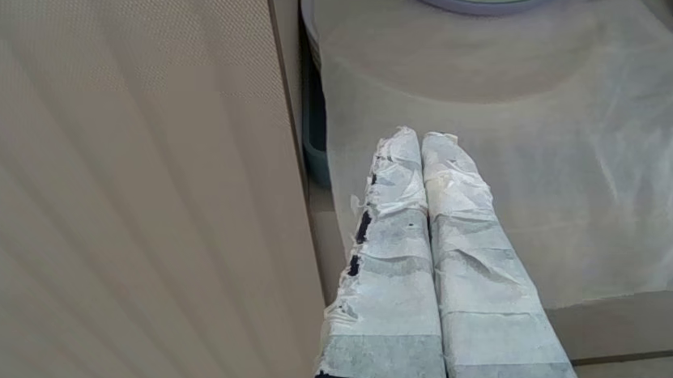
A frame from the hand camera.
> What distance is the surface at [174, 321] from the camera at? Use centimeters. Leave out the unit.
49.5
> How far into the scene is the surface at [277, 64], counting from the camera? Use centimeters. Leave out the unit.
26.2
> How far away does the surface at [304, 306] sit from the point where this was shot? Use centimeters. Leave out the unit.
47.4
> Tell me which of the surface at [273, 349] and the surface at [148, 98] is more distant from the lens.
surface at [273, 349]
